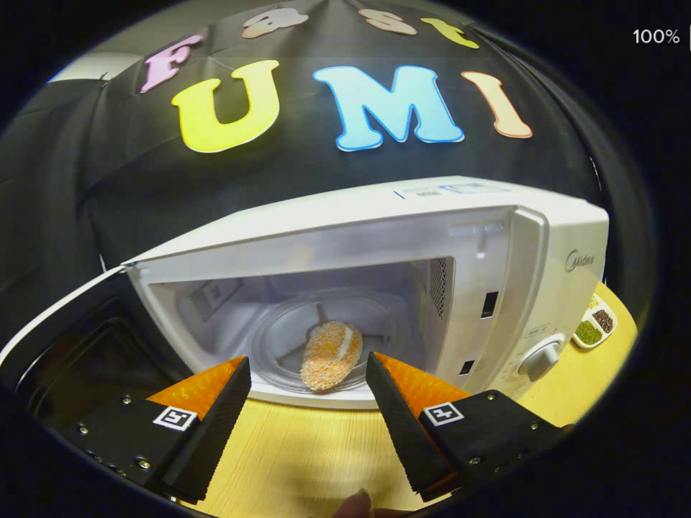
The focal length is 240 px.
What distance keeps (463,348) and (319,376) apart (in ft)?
0.496

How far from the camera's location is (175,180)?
17.69 inches

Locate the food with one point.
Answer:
[332, 355]

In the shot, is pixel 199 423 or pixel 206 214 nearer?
pixel 199 423

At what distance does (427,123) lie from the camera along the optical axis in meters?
0.438

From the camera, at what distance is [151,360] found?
5.88 inches

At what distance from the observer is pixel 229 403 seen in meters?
0.082

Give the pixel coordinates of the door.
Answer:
(60, 324)

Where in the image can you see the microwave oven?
(391, 288)

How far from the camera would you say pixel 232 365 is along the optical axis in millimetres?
114

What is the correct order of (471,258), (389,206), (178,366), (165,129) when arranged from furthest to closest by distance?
(165,129) > (178,366) > (389,206) > (471,258)

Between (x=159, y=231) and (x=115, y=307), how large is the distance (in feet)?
1.614

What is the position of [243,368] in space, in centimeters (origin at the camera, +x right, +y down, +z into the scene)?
(-5.9, 7.7, 11.5)

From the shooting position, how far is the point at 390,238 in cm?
11.9

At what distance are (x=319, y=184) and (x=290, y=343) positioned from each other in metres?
0.397

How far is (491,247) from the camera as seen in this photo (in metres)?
0.114

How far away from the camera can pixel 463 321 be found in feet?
0.461

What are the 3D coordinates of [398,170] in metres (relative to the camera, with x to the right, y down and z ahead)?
(0.131, -0.232, 0.495)

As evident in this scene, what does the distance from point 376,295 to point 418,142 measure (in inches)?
16.12

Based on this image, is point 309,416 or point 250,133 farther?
point 250,133
